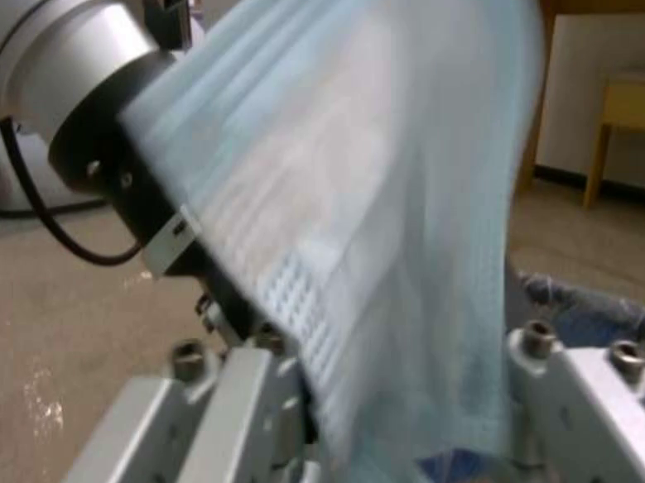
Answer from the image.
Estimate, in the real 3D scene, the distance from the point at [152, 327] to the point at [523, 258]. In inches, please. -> 41.1
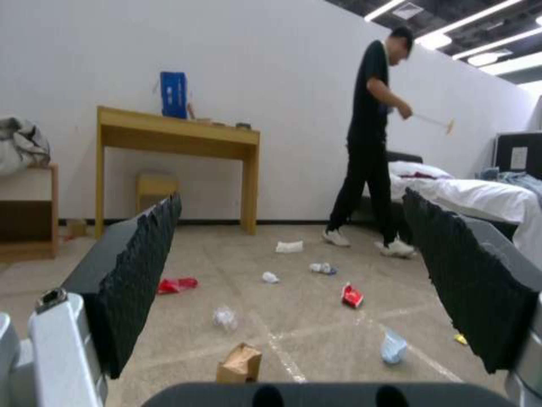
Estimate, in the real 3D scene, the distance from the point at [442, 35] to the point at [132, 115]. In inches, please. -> 315.2
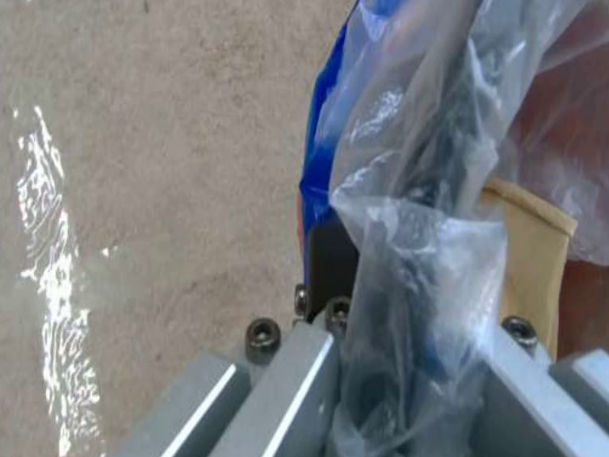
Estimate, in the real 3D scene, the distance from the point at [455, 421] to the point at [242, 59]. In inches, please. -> 16.7
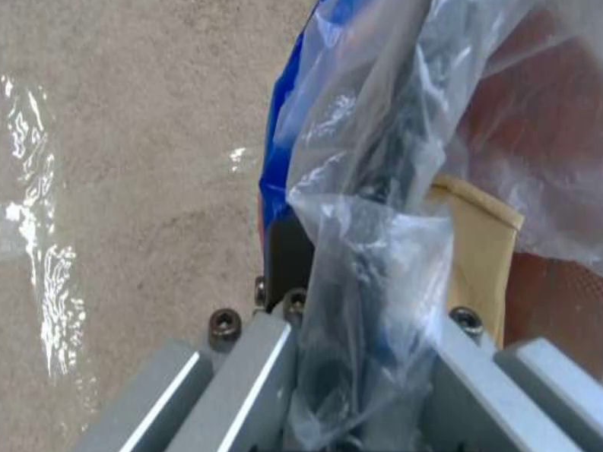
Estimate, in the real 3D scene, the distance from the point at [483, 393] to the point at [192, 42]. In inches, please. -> 16.9
